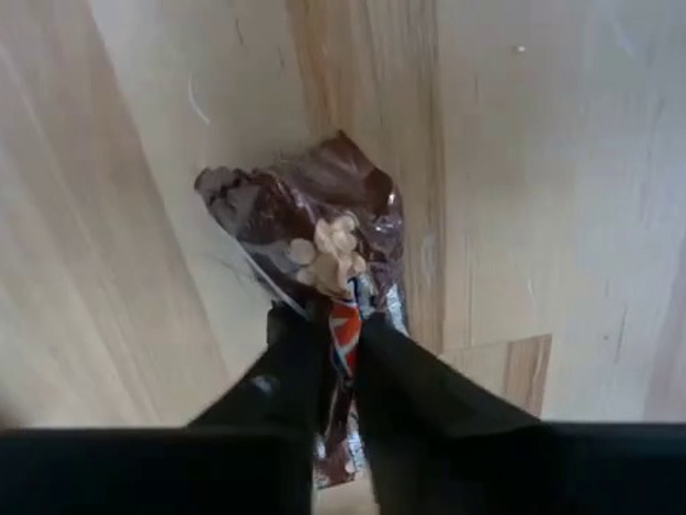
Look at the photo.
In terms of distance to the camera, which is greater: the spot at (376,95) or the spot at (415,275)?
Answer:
spot at (415,275)
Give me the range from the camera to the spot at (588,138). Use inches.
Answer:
3.9
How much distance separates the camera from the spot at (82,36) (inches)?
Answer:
3.0
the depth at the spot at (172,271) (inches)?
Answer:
4.1
